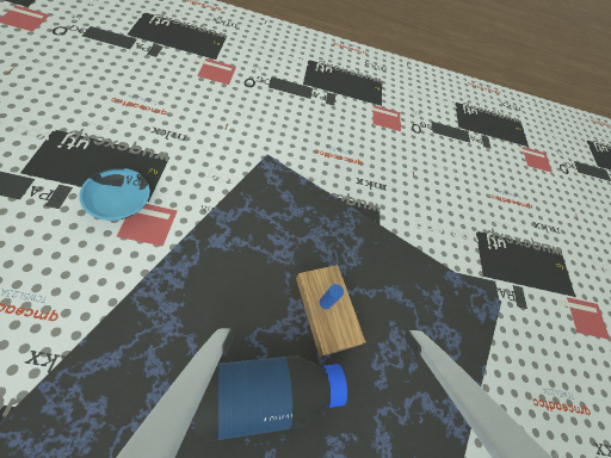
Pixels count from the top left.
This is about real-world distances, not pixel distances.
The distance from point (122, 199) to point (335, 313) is 9.4 inches.
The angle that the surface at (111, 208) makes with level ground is 0°.
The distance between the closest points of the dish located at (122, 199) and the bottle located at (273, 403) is 6.2 inches.
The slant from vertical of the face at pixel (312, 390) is 62°.
